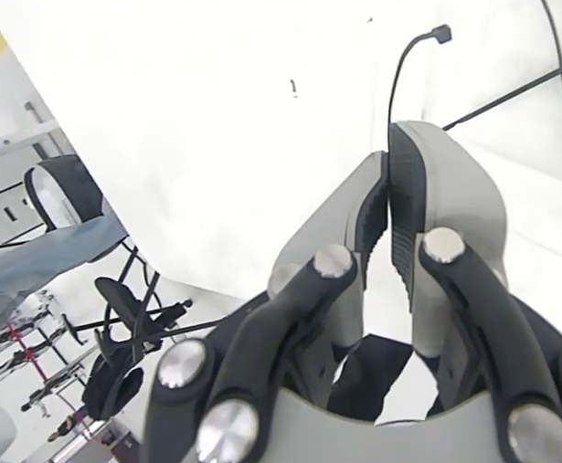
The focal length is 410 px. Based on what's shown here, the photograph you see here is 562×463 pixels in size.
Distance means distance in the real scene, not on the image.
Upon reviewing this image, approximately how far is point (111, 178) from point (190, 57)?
328 mm

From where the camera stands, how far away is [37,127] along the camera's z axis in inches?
110.34

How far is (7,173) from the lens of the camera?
134.97 inches

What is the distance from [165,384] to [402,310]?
244 millimetres

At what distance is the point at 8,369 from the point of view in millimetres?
5733

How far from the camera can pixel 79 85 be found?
49.1 cm

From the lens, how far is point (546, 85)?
5.23 inches

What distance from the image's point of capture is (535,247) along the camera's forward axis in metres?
0.18

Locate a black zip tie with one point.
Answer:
(399,73)

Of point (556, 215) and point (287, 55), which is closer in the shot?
point (556, 215)

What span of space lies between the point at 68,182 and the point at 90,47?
2733mm

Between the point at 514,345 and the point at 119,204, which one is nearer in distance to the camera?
the point at 514,345

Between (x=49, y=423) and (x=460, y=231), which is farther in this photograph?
(x=49, y=423)

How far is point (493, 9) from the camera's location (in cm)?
13.1

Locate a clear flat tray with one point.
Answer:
(516,122)

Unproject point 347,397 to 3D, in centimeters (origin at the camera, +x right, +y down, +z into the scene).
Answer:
(17.6, 38.4, 105.6)

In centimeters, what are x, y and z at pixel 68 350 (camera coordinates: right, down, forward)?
(-230.1, 125.4, 595.7)

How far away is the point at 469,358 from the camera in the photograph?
7.7 centimetres

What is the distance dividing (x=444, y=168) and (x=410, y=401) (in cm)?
191.1
